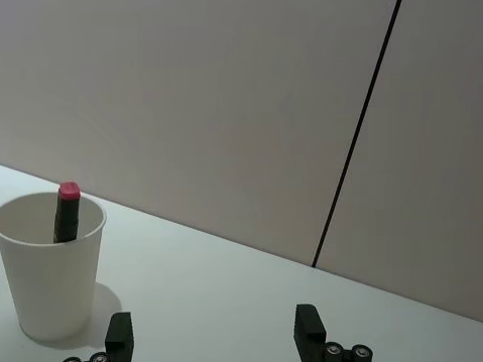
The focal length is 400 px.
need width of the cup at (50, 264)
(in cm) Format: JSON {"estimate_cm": 7.4}
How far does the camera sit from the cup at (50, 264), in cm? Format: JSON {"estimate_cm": 29.6}
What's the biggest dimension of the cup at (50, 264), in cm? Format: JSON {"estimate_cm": 13.0}
